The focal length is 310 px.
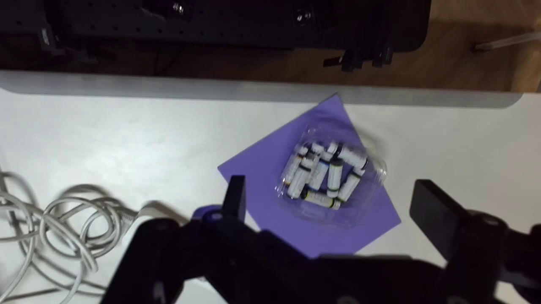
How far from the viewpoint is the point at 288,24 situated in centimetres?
50.1

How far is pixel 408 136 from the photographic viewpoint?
2.053 ft

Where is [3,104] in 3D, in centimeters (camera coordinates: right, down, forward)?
(-40.7, -7.5, 47.1)

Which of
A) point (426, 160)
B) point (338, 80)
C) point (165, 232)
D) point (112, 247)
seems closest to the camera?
point (165, 232)

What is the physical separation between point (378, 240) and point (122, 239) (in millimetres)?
514

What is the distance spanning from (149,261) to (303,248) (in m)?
0.588

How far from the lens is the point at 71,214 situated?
0.526 m

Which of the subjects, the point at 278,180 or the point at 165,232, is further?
the point at 278,180

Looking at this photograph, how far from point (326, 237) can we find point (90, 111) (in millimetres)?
496

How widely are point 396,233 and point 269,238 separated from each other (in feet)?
2.192

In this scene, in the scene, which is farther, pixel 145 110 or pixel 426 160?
pixel 426 160

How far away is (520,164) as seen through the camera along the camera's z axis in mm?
705

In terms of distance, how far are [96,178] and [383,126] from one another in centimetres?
53.1

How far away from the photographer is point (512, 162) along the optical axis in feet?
2.295

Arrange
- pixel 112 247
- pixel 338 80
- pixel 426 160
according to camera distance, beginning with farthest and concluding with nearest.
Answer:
1. pixel 338 80
2. pixel 426 160
3. pixel 112 247

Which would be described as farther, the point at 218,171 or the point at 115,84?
the point at 218,171

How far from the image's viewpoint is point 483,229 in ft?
0.364

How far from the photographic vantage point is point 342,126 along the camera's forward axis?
0.590 metres

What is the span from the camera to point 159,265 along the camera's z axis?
0.089 m

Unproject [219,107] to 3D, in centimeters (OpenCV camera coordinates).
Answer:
(-9.1, -8.1, 53.6)

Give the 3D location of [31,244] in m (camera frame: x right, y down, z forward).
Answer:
(-0.393, 0.149, 0.508)

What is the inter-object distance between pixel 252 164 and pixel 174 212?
0.166 m

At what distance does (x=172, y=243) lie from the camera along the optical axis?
9.9cm
